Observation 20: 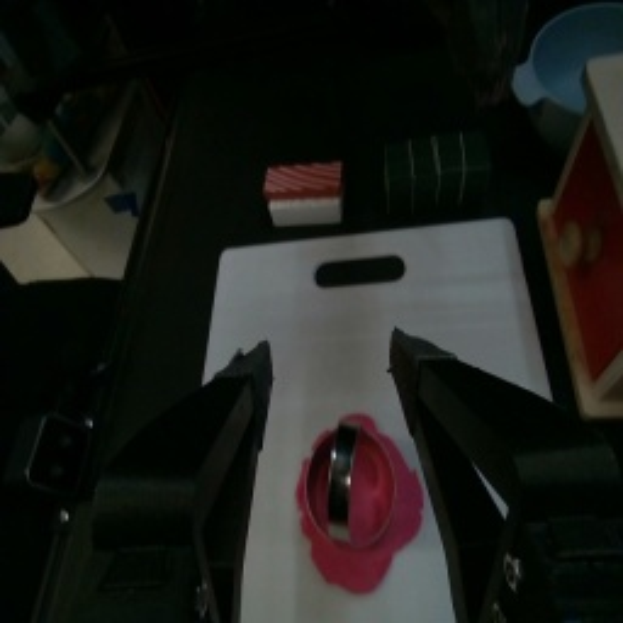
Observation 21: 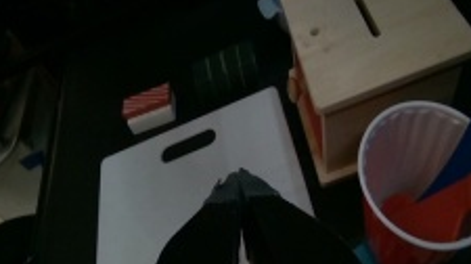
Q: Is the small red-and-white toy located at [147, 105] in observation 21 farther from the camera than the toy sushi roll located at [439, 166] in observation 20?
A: Yep
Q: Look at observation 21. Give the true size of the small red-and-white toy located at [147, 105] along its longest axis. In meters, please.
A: 0.073 m
